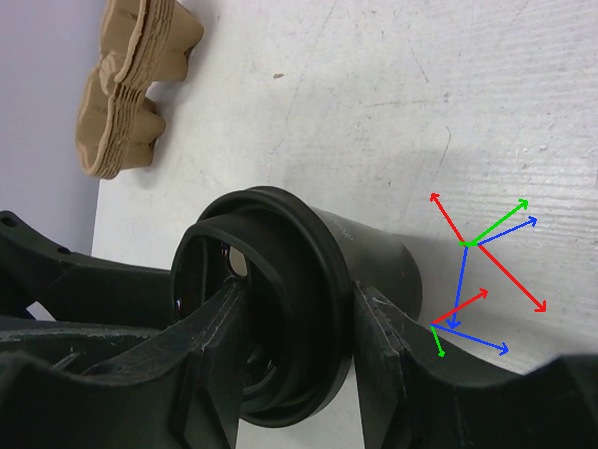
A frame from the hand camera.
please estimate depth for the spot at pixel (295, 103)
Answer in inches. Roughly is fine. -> 12 in
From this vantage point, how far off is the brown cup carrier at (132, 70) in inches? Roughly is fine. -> 15 in
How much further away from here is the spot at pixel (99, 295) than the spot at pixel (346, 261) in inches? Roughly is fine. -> 3 in
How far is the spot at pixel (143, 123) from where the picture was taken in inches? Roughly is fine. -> 17 in
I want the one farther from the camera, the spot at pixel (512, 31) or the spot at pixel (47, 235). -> the spot at pixel (47, 235)
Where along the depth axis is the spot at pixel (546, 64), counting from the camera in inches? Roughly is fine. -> 7 in
